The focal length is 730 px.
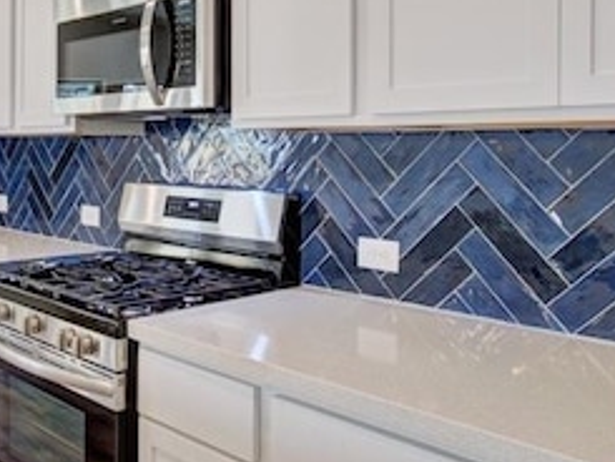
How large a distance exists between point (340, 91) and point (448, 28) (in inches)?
11.1

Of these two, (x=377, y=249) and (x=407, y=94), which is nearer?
(x=407, y=94)

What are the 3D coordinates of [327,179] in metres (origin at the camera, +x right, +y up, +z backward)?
(0.04, 0.15, -2.09)

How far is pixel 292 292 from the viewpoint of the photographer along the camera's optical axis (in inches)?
81.6

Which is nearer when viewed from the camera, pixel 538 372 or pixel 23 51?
pixel 538 372

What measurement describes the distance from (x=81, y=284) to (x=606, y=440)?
1296 millimetres

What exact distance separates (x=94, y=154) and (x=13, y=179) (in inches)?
27.9

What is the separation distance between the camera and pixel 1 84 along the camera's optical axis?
268cm

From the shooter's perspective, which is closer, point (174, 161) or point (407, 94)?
point (407, 94)

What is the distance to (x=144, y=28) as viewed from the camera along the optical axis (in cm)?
191

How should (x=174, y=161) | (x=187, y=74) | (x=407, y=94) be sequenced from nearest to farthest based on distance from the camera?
(x=407, y=94), (x=187, y=74), (x=174, y=161)

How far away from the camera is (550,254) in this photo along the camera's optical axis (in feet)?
5.72

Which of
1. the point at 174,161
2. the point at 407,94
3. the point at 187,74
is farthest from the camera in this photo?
the point at 174,161

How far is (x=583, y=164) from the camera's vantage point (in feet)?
5.55

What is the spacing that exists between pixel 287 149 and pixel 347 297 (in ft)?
1.53

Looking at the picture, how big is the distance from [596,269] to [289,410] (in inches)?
28.4

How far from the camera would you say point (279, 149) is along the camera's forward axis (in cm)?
219

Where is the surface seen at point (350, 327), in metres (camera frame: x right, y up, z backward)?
(0.08, -0.21, -1.73)

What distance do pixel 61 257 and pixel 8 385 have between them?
1.74 ft

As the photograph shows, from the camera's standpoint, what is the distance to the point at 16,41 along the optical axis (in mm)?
2591

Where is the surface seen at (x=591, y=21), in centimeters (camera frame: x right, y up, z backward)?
(48, 38, -138)

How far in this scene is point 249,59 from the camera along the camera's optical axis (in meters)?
1.86

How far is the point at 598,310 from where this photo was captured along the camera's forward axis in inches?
66.8
